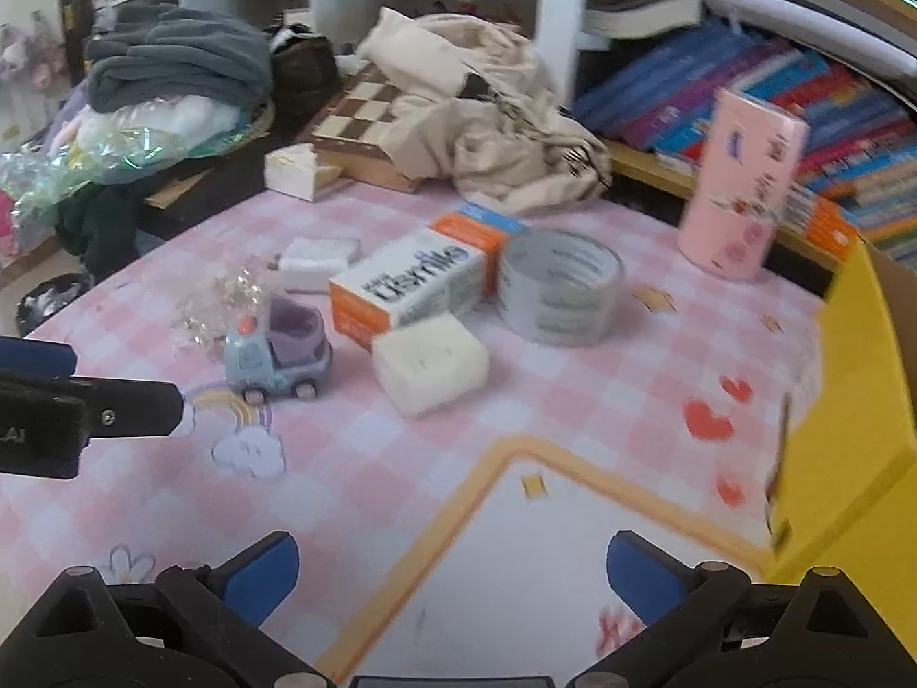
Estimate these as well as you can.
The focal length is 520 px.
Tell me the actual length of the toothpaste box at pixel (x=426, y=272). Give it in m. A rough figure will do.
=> 0.11 meters
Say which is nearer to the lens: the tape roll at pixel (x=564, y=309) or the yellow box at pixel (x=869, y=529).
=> the yellow box
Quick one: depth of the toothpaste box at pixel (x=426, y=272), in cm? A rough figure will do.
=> 30 centimeters
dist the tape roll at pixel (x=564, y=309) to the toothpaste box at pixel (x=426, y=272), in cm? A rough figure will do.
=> 9 centimeters
